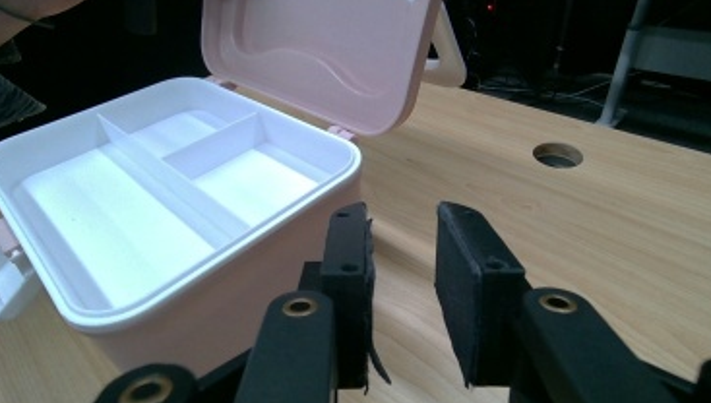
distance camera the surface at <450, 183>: about 0.420 meters
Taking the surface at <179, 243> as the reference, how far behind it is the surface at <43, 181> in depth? about 0.062 meters
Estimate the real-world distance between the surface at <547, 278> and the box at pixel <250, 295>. about 0.226 meters
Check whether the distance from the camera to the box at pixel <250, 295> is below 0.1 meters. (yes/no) no
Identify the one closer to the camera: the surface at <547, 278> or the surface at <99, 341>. the surface at <99, 341>
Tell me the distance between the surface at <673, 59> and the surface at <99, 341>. about 1.796 meters
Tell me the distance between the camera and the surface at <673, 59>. about 1.402 meters
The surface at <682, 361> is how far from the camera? about 0.254 meters
